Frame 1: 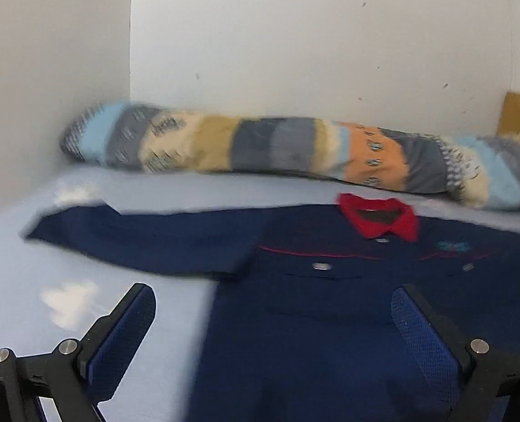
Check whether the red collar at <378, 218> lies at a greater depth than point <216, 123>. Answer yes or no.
no

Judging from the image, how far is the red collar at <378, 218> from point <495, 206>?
0.457 m

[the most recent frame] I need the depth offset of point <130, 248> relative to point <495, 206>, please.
-0.169 m

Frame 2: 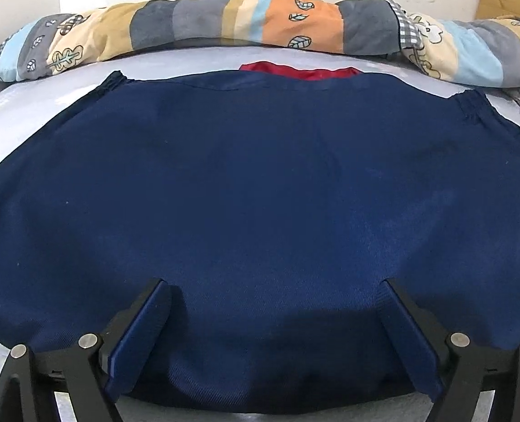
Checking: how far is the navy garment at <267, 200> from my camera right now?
0.155 m

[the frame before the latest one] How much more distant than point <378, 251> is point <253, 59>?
0.694 m

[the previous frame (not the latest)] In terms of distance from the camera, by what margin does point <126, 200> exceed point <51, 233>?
0.174 m

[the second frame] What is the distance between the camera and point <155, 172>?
0.172 m

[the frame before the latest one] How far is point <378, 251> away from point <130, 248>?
0.430 m

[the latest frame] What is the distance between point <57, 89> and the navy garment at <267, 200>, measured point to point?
0.558 m

